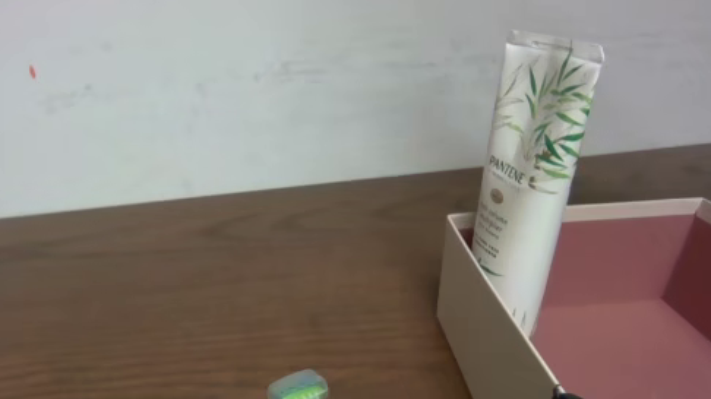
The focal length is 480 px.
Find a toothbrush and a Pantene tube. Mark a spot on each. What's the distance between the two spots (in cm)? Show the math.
Toothbrush: at (299, 390), depth ≈ 31.3 cm
Pantene tube: at (553, 63), depth ≈ 24.3 cm
Offset in the image plane ≈ 23.0 cm
Depth offset = 31.3 - 24.3 = 7.0 cm
Distance = √(offset in the image plane² + depth offset²) = √(23.0² + 7.0²) = 24.0 cm
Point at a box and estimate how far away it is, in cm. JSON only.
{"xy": [650, 341], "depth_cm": 35.0}
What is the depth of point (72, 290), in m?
0.447
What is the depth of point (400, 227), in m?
0.526
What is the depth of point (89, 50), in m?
0.512
